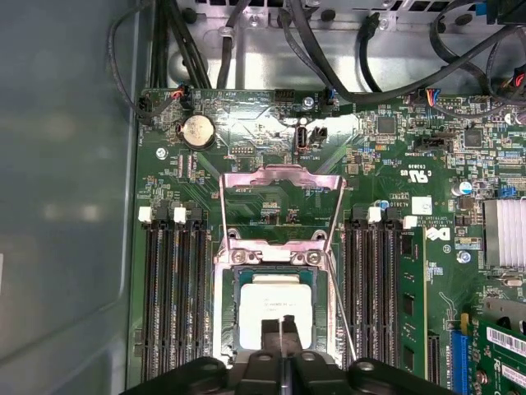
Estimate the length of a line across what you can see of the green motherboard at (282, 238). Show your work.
True span ≈ 22.5 cm
Endpoints: (133, 236), (485, 243)
Span in the image = √((485 − 133)² + (243 − 236)²) = 352 px
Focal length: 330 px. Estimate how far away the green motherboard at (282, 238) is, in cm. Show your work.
Distance from the camera = focal length × true span ÷ span in the image = 330 × 22.5 ÷ 352 = 21.1 cm
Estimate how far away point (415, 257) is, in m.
0.18
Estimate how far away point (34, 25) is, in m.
0.12
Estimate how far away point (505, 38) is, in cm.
23.0
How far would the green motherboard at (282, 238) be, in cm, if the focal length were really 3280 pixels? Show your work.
Distance from the camera = focal length × true span ÷ span in the image = 3280 × 22.5 ÷ 352 = 209.7 cm
